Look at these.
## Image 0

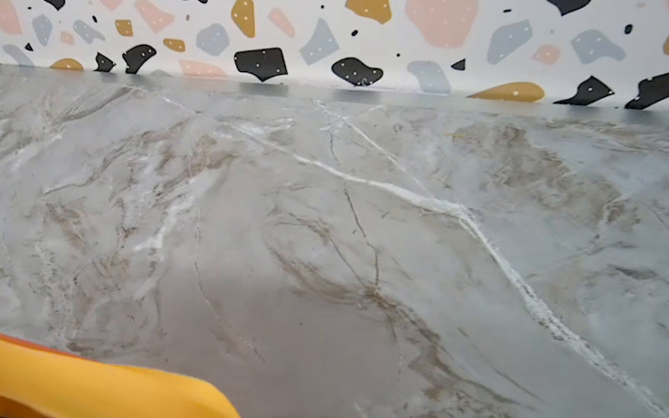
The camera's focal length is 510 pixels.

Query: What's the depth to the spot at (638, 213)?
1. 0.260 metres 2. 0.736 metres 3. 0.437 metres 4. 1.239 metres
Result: 3. 0.437 metres
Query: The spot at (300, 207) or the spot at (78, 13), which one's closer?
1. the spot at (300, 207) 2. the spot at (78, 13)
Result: 1. the spot at (300, 207)
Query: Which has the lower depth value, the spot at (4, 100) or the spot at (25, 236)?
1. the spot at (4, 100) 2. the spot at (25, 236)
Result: 2. the spot at (25, 236)
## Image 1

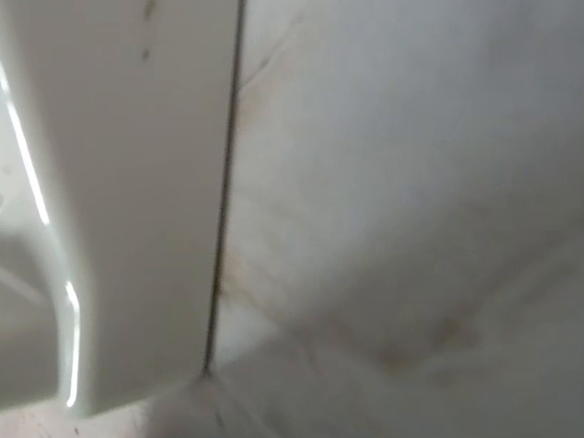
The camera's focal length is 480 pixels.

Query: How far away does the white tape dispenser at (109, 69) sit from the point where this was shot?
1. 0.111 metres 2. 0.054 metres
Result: 2. 0.054 metres
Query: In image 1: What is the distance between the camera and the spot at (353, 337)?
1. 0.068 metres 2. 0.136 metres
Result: 1. 0.068 metres
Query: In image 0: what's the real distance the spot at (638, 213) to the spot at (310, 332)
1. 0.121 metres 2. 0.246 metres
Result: 2. 0.246 metres
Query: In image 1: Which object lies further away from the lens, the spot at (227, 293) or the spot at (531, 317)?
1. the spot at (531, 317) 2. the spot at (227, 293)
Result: 2. the spot at (227, 293)
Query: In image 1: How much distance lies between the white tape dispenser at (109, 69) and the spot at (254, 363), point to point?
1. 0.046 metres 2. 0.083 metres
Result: 1. 0.046 metres
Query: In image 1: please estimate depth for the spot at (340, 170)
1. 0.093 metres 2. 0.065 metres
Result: 2. 0.065 metres
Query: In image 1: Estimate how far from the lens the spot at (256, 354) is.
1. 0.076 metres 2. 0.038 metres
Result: 1. 0.076 metres
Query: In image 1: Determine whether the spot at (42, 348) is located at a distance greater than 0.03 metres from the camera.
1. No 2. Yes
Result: 2. Yes
